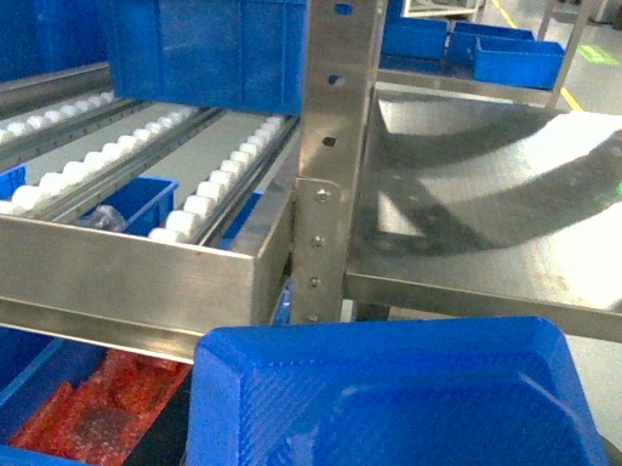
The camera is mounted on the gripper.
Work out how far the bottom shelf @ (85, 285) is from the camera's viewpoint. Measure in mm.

Approximately 331 millimetres.

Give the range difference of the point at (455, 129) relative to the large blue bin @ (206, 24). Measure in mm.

The point at (455, 129) is farther by 191 millimetres.

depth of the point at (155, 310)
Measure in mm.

It's about 331 millimetres away.

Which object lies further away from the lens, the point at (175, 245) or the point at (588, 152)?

I'd go with the point at (588, 152).

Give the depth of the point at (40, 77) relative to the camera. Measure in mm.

758 millimetres, roughly.

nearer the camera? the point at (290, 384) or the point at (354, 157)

It looks like the point at (290, 384) is nearer.

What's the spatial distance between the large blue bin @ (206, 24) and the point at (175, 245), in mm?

Best guess: 504 millimetres.

